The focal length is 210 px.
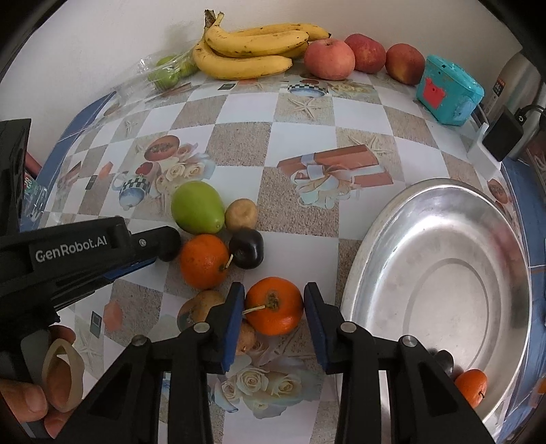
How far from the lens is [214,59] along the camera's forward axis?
0.741 ft

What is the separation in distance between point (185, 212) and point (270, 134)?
118mm

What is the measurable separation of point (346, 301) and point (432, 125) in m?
0.26

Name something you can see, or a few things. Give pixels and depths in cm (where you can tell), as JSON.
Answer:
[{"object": "orange", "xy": [273, 307], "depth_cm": 11.3}, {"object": "steel plate", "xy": [443, 273], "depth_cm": 13.0}, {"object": "teal box", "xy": [448, 91]}]

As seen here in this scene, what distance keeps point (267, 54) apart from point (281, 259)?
28.3 centimetres

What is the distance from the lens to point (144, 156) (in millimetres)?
210

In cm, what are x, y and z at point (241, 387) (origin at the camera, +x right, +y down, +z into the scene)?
(-2.2, 10.9, 11.9)

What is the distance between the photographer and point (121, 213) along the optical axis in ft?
0.61

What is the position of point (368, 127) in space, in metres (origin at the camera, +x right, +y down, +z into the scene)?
(0.104, -0.116, 0.188)

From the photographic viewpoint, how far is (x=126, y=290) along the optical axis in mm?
153

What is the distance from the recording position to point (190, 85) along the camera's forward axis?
0.26m

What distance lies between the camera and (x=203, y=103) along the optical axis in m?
0.23

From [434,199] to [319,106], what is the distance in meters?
0.16

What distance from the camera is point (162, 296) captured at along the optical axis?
0.15 m

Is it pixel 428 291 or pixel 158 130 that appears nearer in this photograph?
pixel 428 291

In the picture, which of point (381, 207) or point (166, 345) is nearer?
point (166, 345)

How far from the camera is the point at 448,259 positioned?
0.437 ft

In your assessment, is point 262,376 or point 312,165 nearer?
point 262,376
